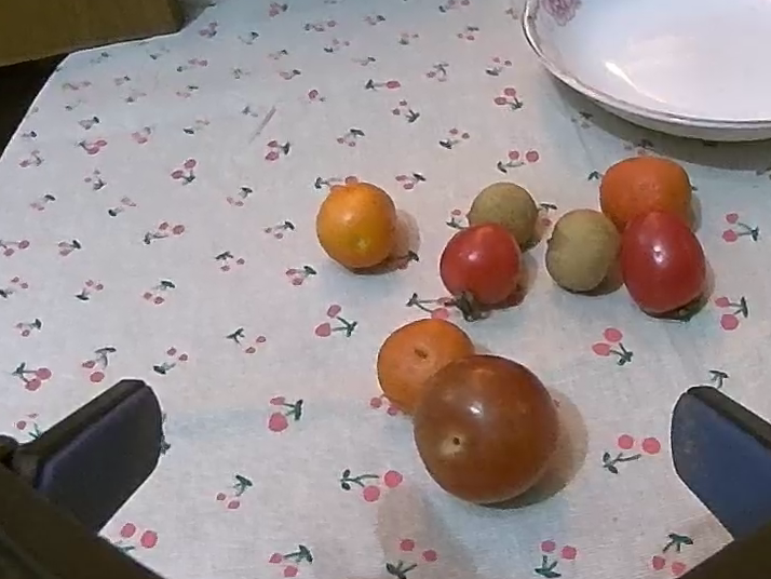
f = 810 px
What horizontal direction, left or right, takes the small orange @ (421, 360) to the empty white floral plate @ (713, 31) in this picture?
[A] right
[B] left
A
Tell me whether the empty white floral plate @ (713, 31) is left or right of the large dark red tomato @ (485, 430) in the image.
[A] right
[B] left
A
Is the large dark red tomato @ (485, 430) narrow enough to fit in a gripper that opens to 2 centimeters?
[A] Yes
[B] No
B
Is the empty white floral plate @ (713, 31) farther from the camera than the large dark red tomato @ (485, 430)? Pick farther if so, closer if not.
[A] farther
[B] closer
A
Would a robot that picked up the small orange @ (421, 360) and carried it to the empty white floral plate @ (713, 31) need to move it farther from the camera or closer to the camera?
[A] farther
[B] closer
A
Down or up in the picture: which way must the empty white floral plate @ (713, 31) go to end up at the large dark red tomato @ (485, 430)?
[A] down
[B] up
A
